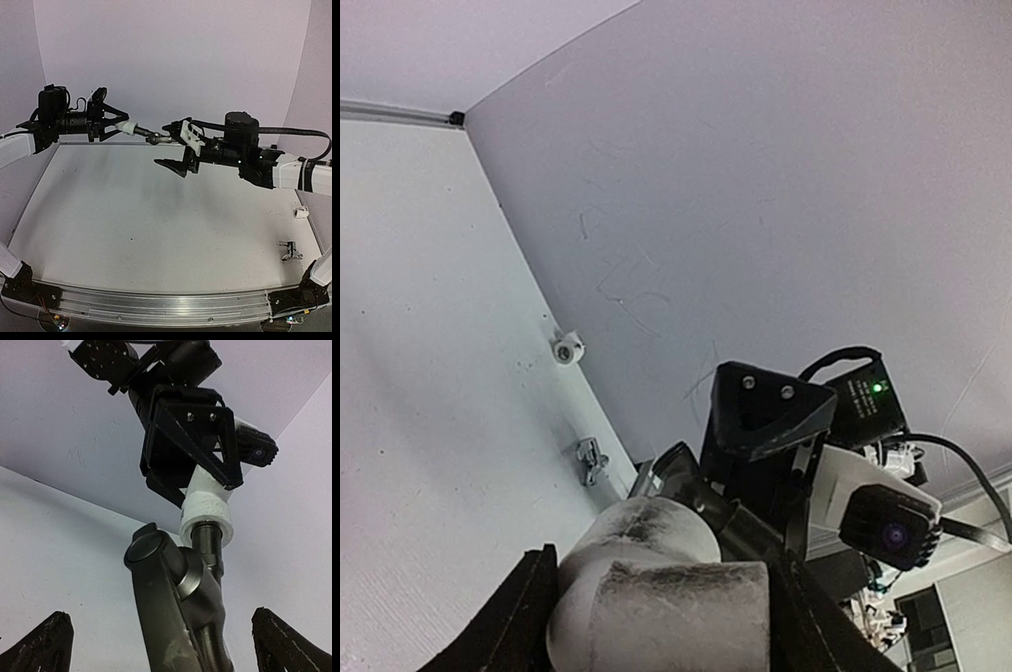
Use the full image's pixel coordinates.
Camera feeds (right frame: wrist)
lens-to-white fitting at 664,588 distance - 7.8 centimetres
lens-to-point 680,556 distance - 9.5 centimetres
lens-to-point 827,80 distance - 64.4 centimetres
lens-to-point 895,108 distance - 63.4 centimetres
lens-to-point 407,20 distance - 42.0 centimetres
